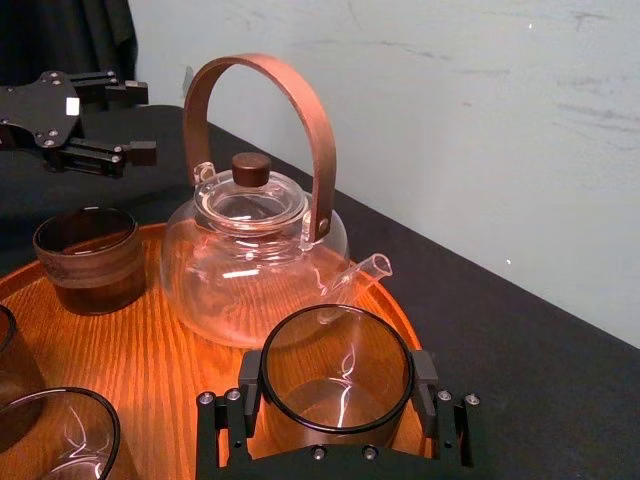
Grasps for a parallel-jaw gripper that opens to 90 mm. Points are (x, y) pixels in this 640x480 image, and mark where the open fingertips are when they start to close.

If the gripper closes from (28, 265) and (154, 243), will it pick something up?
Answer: Yes

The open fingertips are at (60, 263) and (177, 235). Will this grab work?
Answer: No

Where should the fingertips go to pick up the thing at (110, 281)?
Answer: [[27, 276], [154, 245]]

